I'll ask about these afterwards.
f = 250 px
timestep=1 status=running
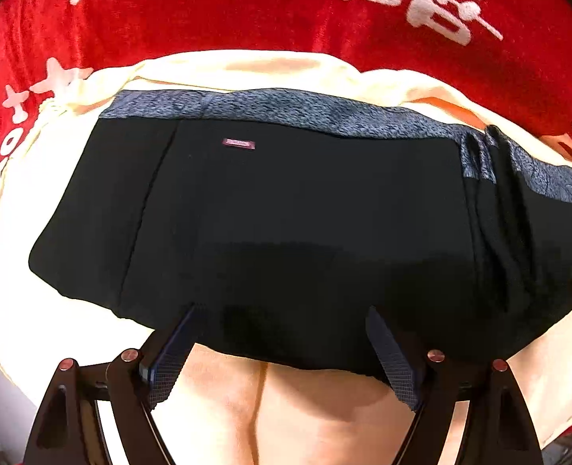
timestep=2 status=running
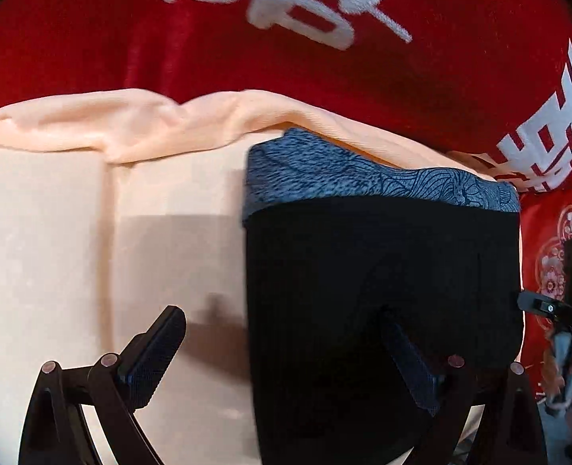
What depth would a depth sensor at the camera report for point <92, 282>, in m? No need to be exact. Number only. 0.13
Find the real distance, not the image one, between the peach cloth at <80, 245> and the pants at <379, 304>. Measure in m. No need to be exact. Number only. 0.20
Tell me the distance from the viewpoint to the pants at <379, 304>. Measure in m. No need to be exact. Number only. 0.11
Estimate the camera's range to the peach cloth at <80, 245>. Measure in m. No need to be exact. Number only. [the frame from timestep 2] 0.13
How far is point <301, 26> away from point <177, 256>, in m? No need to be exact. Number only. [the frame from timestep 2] 0.17
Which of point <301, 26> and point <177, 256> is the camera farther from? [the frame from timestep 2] point <177, 256>
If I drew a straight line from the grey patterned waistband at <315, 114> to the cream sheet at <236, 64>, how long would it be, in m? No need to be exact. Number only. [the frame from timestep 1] 0.10
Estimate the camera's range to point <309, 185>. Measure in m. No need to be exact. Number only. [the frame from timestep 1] 0.16
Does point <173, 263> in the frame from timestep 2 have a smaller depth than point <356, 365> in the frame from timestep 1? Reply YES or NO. NO
